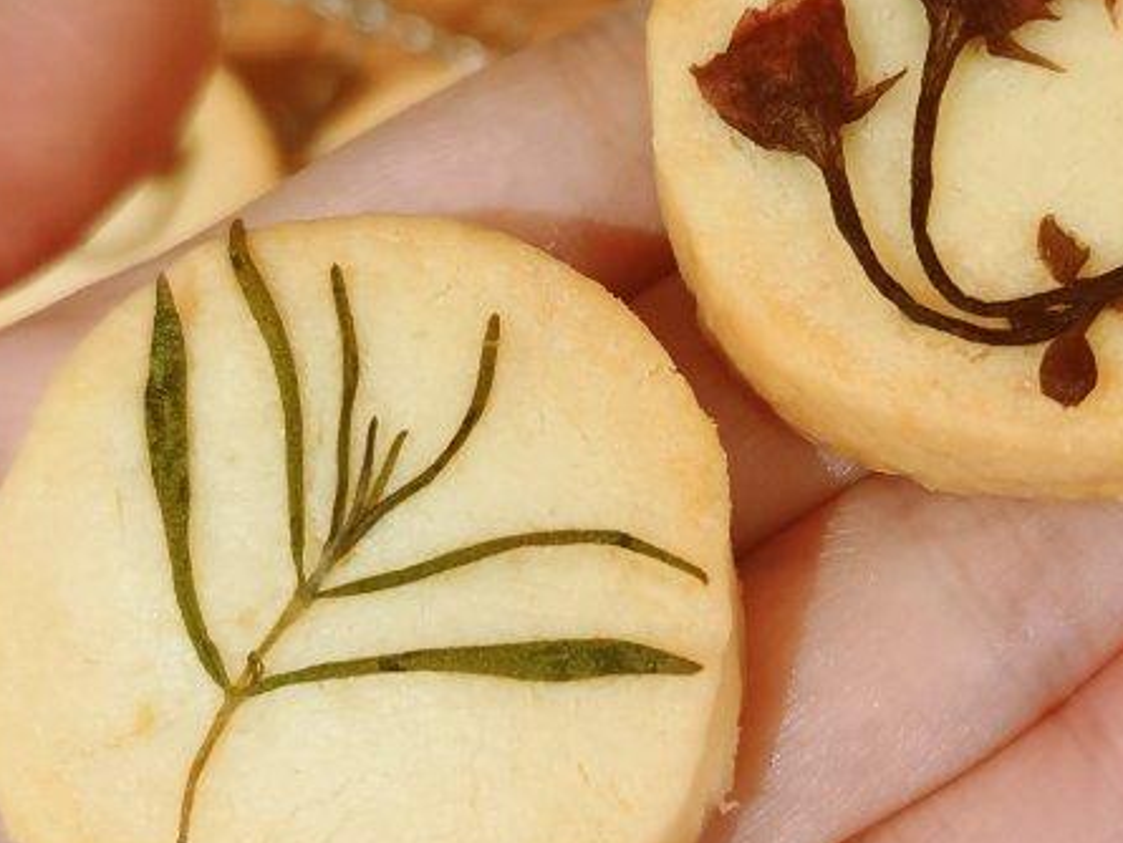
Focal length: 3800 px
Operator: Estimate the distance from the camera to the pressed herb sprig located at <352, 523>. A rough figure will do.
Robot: Around 0.26 meters.
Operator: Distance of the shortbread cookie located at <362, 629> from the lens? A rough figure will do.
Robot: Around 0.26 meters.
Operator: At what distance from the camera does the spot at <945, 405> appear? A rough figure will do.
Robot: Around 0.26 meters.
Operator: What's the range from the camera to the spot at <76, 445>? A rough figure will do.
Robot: Around 0.27 meters.
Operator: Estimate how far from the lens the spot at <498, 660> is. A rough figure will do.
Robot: Around 0.26 meters.
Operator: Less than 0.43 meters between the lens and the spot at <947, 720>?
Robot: Yes.
